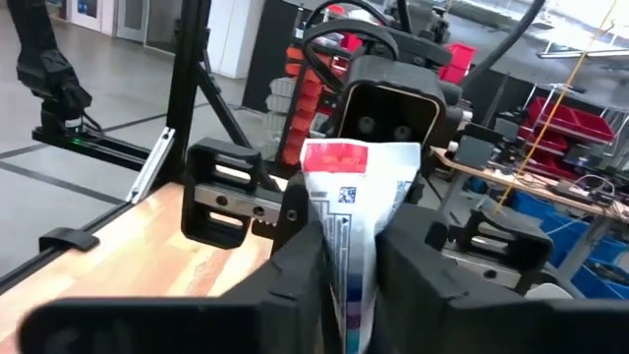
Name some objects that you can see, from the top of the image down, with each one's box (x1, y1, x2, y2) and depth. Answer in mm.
red storage bin: [439, 43, 476, 84], 1954 mm
red storage bin: [300, 81, 323, 97], 2460 mm
red storage bin: [296, 95, 318, 112], 2508 mm
red storage bin: [528, 97, 578, 133], 3669 mm
red storage bin: [573, 109, 614, 143], 3591 mm
red storage bin: [291, 110, 314, 135], 2564 mm
red storage bin: [518, 122, 568, 155], 3692 mm
red storage bin: [286, 129, 306, 152], 2621 mm
wooden workbench: [0, 184, 272, 354], 432 mm
blue storage bin: [591, 238, 627, 264], 2713 mm
blue storage bin: [572, 266, 629, 299], 2490 mm

